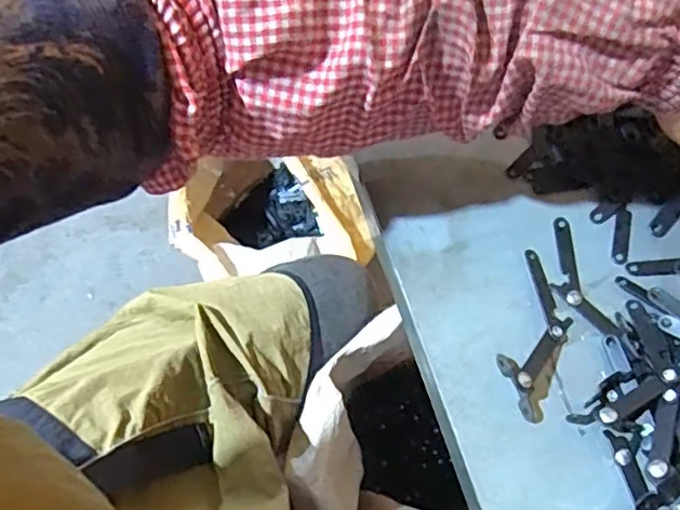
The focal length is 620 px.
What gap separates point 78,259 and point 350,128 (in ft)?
3.645

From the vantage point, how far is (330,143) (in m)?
0.286

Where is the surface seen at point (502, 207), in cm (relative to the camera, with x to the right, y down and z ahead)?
(9.1, -2.7, 34.7)

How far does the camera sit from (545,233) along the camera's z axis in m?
0.339

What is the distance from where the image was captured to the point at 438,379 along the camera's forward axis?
310 millimetres

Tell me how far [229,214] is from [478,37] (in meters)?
1.033

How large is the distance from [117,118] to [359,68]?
92 millimetres

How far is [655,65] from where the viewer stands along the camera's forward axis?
0.254 metres

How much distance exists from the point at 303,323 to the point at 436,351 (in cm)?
30.2

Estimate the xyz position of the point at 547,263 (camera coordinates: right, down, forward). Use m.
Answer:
(0.113, 0.004, 0.332)

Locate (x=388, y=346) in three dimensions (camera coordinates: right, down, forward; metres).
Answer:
(0.050, 0.092, 0.631)

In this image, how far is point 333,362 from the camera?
1.981ft

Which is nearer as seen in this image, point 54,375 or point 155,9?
point 155,9

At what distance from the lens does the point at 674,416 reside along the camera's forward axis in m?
0.283

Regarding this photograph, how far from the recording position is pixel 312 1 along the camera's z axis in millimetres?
238

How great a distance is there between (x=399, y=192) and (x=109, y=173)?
0.171 metres

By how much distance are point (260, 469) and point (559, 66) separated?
38.9cm

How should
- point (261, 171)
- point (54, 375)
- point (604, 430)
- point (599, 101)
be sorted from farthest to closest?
point (261, 171) > point (54, 375) > point (604, 430) > point (599, 101)

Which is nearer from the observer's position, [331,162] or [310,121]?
[310,121]

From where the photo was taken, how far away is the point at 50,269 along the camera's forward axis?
1255 millimetres

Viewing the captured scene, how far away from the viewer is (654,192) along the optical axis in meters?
0.340

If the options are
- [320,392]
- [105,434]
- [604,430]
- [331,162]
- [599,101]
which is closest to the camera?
[599,101]

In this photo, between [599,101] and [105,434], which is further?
[105,434]
